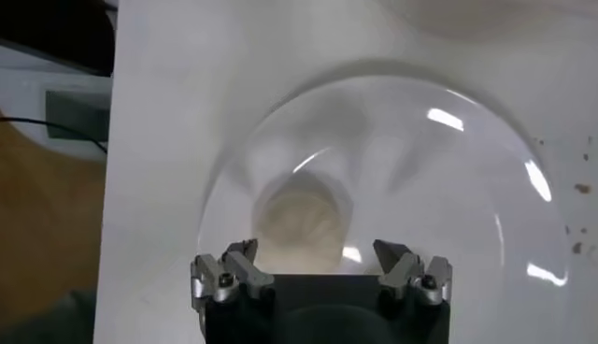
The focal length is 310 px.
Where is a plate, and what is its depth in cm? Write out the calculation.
Location: (424, 167)
Opposite edges: (247, 142), (567, 258)
Size in the image = √((567 − 247)² + (258 − 142)²) = 340 px
Physical size ≈ 30.1 cm
Depth = focal length × physical size / size in the image = 310 × 30.1 / 340 = 27.4 cm
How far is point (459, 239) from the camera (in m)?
0.281
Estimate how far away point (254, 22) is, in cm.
28.0
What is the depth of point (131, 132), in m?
0.276
